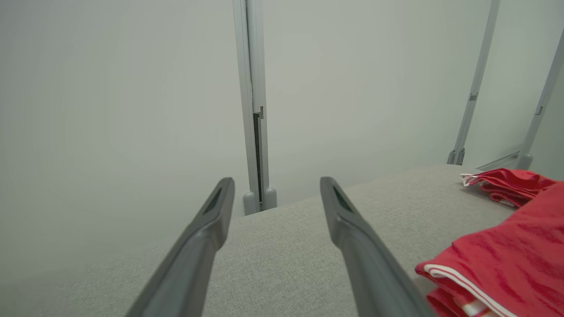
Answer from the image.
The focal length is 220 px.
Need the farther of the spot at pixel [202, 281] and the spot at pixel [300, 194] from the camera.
the spot at pixel [300, 194]

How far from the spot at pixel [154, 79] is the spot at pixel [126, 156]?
19.9 centimetres

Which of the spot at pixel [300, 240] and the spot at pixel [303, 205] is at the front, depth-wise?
the spot at pixel [300, 240]

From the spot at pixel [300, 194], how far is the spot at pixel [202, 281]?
72.3 centimetres

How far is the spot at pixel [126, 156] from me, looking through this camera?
51.8 centimetres

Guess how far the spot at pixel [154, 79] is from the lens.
49.1 centimetres

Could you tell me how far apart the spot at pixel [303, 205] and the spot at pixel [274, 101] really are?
35.3 centimetres

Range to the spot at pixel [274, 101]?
62.5 centimetres

